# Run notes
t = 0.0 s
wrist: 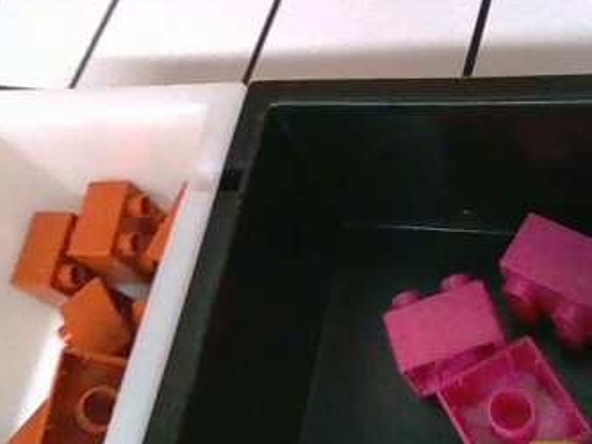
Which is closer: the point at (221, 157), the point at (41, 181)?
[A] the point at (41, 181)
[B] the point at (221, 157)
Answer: [B] the point at (221, 157)
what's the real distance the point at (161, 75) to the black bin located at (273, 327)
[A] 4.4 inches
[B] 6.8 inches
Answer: [B] 6.8 inches
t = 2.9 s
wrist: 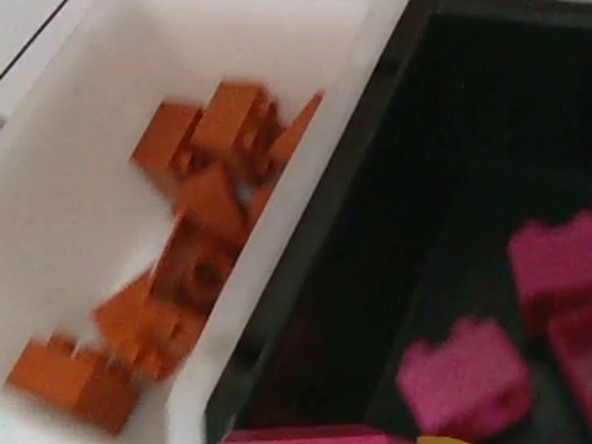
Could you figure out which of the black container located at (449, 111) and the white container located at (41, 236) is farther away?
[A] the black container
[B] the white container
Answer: [B] the white container
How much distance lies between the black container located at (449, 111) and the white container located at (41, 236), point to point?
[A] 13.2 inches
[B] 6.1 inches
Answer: [B] 6.1 inches
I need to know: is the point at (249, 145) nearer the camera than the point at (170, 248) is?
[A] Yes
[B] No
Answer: [B] No
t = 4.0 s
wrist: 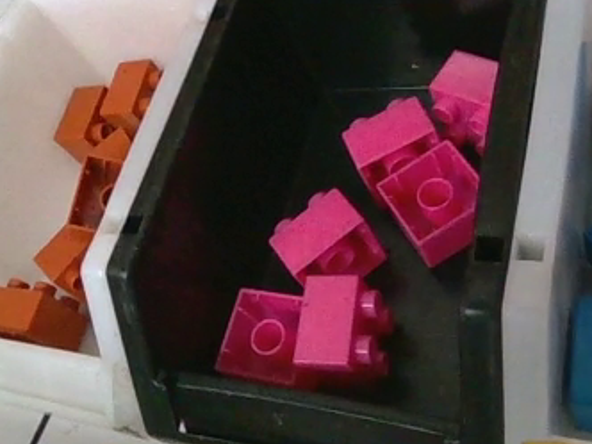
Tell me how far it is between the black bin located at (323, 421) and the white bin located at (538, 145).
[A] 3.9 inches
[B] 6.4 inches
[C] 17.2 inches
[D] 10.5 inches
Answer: [A] 3.9 inches
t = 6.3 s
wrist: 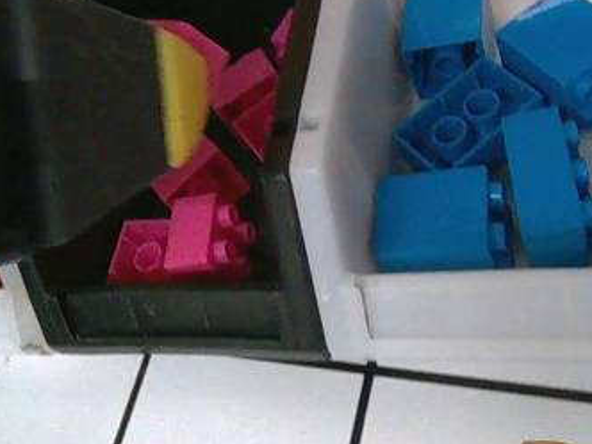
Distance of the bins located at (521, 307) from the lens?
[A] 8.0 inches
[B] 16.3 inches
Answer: [A] 8.0 inches
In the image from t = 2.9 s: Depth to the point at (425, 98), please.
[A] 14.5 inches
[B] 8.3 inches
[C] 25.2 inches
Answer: [B] 8.3 inches
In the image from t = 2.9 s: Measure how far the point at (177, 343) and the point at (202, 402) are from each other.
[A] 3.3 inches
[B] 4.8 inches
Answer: [A] 3.3 inches
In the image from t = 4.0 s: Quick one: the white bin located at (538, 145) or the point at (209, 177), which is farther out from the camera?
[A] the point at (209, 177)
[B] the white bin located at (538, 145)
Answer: [A] the point at (209, 177)
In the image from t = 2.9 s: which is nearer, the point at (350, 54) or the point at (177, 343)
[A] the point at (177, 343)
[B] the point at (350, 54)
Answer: [B] the point at (350, 54)
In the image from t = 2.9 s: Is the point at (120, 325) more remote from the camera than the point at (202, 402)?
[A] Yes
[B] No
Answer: [A] Yes
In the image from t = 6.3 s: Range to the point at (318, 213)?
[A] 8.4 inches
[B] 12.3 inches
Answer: [A] 8.4 inches
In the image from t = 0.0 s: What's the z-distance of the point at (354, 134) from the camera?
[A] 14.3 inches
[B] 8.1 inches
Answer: [B] 8.1 inches
